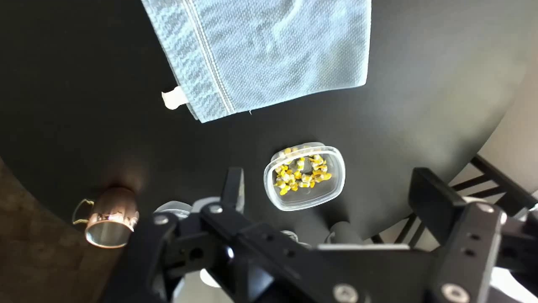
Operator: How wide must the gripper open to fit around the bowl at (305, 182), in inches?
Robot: In reality, the bowl at (305, 182) is 7.4 inches wide.
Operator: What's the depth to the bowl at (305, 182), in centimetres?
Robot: The bowl at (305, 182) appears at a camera distance of 75.0 centimetres.
